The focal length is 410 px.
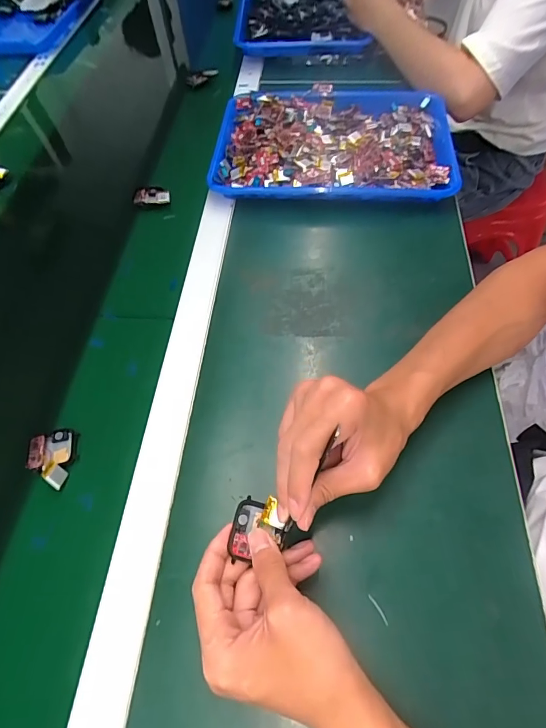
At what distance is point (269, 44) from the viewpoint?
742mm

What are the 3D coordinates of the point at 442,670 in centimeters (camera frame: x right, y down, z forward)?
(11.8, 21.4, 28.6)

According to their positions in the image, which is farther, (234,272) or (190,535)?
(234,272)

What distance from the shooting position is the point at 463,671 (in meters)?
0.28

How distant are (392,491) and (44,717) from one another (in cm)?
31.2

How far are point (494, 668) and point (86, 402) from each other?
413 millimetres

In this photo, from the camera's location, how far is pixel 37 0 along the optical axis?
983mm

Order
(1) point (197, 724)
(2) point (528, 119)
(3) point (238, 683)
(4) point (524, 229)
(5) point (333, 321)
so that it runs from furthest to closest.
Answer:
(4) point (524, 229), (2) point (528, 119), (5) point (333, 321), (1) point (197, 724), (3) point (238, 683)

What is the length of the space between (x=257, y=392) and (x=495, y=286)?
0.825 feet

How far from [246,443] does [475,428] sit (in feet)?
0.69

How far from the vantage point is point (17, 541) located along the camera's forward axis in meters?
0.37

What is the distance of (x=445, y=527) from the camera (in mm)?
334

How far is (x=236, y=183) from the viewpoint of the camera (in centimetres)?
54.9

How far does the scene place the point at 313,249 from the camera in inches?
20.29

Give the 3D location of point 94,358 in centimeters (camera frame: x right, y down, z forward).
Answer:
(-20.0, -0.6, 45.8)

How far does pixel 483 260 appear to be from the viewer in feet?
4.76

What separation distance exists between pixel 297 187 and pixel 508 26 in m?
0.40

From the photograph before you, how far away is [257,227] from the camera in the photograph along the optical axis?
54.3 centimetres

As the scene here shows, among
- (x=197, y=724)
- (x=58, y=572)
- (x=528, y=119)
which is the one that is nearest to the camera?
(x=197, y=724)

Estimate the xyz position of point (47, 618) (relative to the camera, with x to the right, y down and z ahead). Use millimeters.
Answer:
(-182, 206, 330)

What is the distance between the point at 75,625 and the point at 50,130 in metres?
2.24

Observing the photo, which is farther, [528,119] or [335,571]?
[528,119]

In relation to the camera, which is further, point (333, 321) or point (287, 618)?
point (333, 321)
